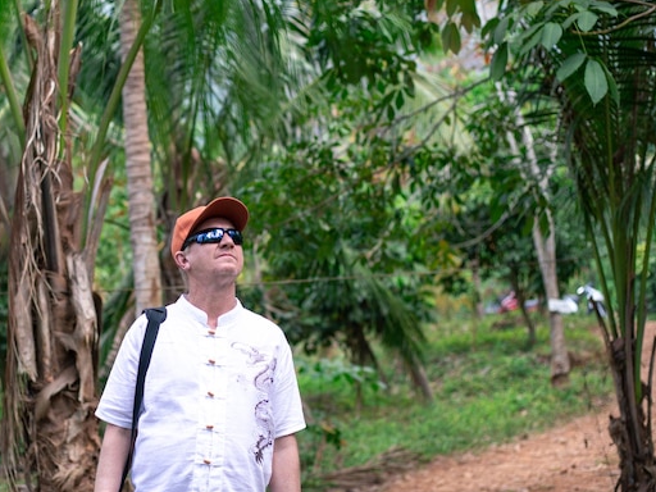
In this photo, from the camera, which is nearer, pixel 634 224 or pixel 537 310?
pixel 634 224

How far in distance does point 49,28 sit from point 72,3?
0.19m

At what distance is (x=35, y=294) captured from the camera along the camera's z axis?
4.71m

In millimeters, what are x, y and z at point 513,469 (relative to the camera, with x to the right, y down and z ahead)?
(1739, 2102, 9373)

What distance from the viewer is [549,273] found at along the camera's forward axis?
13.4 metres

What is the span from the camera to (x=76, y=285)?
4.81 metres

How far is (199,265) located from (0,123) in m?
8.43

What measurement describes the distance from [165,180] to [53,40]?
4659mm

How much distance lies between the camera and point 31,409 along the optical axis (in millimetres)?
4705

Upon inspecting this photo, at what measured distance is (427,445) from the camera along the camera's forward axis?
36.2 feet

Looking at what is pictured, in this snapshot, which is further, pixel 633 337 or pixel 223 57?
pixel 223 57

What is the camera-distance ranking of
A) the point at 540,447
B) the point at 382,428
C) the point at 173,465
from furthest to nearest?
the point at 382,428 → the point at 540,447 → the point at 173,465

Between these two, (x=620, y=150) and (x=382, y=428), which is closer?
(x=620, y=150)

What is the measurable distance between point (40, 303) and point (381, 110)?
131 inches

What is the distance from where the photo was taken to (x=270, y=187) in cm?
781

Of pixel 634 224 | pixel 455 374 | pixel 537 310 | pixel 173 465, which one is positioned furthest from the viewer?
pixel 537 310

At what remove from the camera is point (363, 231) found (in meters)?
8.71

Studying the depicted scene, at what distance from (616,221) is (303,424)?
2.99 m

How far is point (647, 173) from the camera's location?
5105 millimetres

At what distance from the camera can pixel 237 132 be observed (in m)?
8.86

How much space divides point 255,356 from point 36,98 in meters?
2.49

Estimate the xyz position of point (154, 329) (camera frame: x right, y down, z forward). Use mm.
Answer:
(-492, 238, 2796)

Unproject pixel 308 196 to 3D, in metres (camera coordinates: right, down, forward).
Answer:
(-0.16, -0.40, 7.98)
